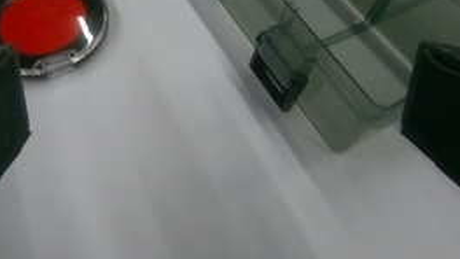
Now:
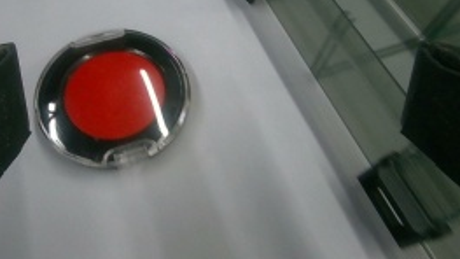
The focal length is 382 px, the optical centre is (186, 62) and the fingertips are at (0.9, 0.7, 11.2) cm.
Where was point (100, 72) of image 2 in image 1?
[30, 5]
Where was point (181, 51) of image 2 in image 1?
out of view
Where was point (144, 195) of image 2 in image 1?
[72, 95]
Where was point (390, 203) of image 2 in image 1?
[272, 77]
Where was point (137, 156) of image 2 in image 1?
[62, 63]
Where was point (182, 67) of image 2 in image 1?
out of view
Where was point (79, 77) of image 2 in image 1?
[11, 11]
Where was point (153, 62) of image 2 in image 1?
out of view
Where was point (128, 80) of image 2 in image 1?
[55, 10]
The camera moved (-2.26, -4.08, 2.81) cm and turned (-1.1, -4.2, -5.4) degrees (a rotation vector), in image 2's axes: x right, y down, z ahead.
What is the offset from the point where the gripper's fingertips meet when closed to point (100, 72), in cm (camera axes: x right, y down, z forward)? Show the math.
Same point in image 1: (30, 5)
Lens distortion: small
Without the rotation = (30, 5) rotated by (1.1, 4.2, 5.4) degrees = (67, -14)
Parallax in y = -14 - 72 = -86 px
Pixels from centre = -14 - 62 = -76 px
Depth = (focal length × move down - pixels from centre × move ahead) / parallax = (382 × (-4.08) - (-76) × 2.81) / (-86) = (-1558.56 - (-213.56)) / (-86) = -1345 / (-86) = 15.6 cm
Right of the camera = (x - centre x) × depth / focal length = (100 - 186) × 15.6 / 382 = -3.5 cm
Down from the camera = (y - centre y) × depth / focal length = (72 - 62) × 15.6 / 382 = 0.4 cm
Offset = (right, down, depth) - fingertips = (-3.5, 0.4, 15.6) - (0.9, 0.7, 11.2) = (-4.4, -0.3, 4.4) cm
Would the fingertips close on that exact spot? no
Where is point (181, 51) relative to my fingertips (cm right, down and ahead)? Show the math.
Same point in image 1: out of view, so can't triangulate
Depth by eye ≈ 17.3 cm
Right of the camera = (x - centre x) × depth / focal length = (181 - 186) × 17.3 / 382 = -0.2 cm
Down from the camera = (y - centre y) × depth / focal length = (51 - 62) × 17.3 / 382 = -0.5 cm
Offset = (right, down, depth) - fingertips = (-0.2, -0.5, 17.3) - (0.9, 0.7, 11.2) = (-1.1, -1.2, 6.1) cm
Would the fingertips close on that exact spot? no
